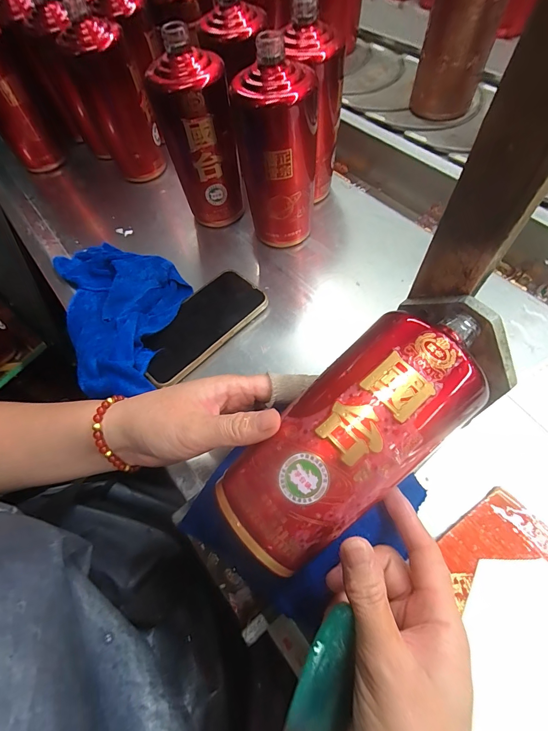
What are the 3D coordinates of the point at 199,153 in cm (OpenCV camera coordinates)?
(-8.3, -23.8, 38.1)

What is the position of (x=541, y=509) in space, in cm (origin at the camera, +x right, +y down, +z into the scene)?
(21.7, 11.7, 27.6)

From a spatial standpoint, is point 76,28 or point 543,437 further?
point 76,28

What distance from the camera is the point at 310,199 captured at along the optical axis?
398mm

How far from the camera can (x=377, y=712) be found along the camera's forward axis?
15.5cm

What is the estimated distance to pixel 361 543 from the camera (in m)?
0.177

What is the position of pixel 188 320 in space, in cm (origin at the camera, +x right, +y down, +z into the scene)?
(-9.8, -5.2, 39.0)

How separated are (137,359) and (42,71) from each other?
1.639ft

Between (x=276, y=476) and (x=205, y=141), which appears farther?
(x=205, y=141)

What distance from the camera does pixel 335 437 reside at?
19.1cm

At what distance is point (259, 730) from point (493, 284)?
18.59 inches

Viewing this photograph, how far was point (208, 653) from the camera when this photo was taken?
0.271 metres

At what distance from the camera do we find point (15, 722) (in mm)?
148

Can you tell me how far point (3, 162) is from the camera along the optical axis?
56.9cm

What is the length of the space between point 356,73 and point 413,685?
737 millimetres

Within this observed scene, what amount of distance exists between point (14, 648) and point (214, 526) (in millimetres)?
125

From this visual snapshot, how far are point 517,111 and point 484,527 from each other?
275 mm

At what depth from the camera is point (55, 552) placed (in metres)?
0.203

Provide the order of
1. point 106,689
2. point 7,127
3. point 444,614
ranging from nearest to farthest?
1. point 444,614
2. point 106,689
3. point 7,127

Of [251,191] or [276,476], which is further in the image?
[251,191]

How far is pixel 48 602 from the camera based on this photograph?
183mm

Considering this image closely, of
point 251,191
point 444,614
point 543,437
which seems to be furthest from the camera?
point 251,191

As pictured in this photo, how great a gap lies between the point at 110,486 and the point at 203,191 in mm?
367
